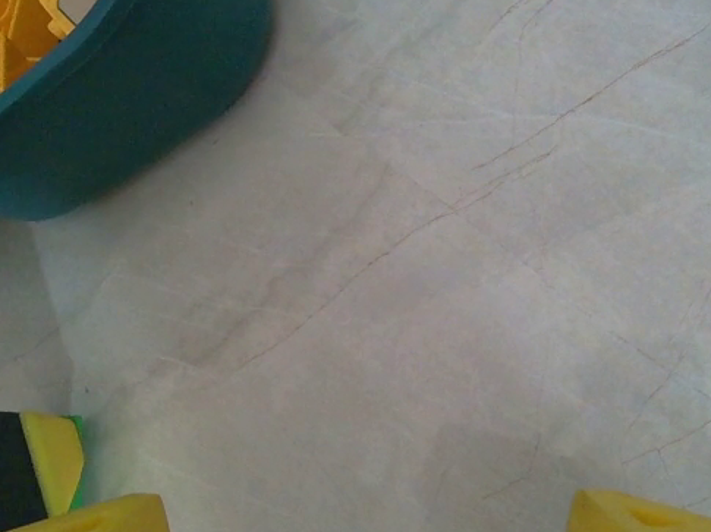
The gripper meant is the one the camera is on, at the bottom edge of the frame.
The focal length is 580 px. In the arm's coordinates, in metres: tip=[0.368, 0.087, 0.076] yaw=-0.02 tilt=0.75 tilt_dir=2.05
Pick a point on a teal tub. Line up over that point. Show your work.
Teal tub: pixel (166, 50)
Where the gripper would land: (464, 479)
Offset right in the image ≈ -0.065 m
Offset up in the image ≈ 0.114 m
Image right, in the arm's axes = (cos(yaw), sin(yaw)) = (cos(-0.02), sin(-0.02)) = (1.000, -0.020)
Image up, in the arm's axes = (-sin(yaw), cos(yaw)) = (0.020, 1.000)
Move = offset right × image right + offset up × image up = -0.065 × (1.000, -0.020) + 0.114 × (0.020, 1.000) = (-0.063, 0.115) m
Goal = tip + move = (0.368, 0.087) + (-0.063, 0.115) = (0.305, 0.202) m
Distance to move = √((-0.063)² + 0.115²) = 0.131 m
Lined up to begin with (within 0.02 m)? 0.131 ≥ 0.02, so no
